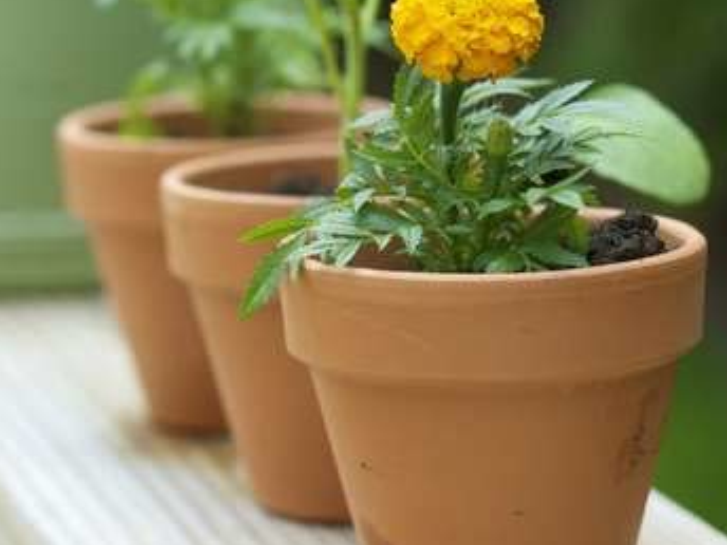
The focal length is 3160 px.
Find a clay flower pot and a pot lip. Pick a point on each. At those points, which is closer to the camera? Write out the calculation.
Clay flower pot: pixel (256, 339), depth: about 92.6 cm
Pot lip: pixel (518, 284), depth: about 79.9 cm
Compare the depths: 79.9 < 92.6
Answer: pot lip
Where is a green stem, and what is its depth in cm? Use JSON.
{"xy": [197, 11], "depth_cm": 104.8}
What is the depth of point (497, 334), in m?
0.802
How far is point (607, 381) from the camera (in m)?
0.814
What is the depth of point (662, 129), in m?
0.890
